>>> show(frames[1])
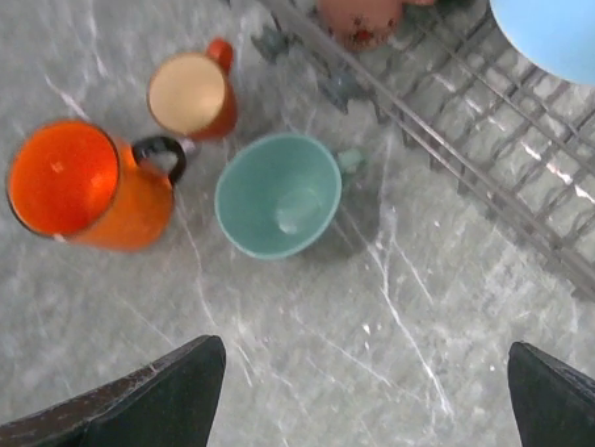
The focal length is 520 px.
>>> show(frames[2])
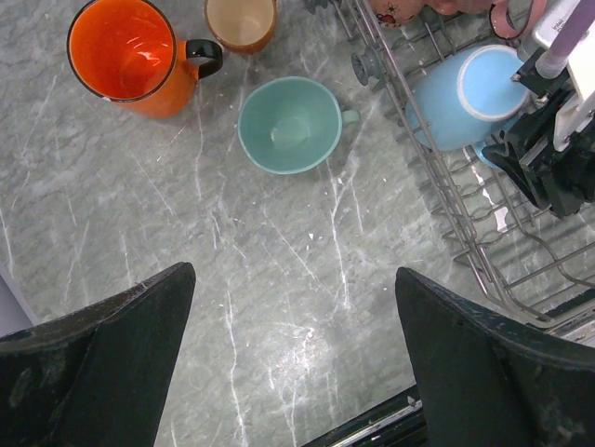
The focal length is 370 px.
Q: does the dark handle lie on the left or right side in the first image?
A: Left
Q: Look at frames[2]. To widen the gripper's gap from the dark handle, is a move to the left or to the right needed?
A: Right
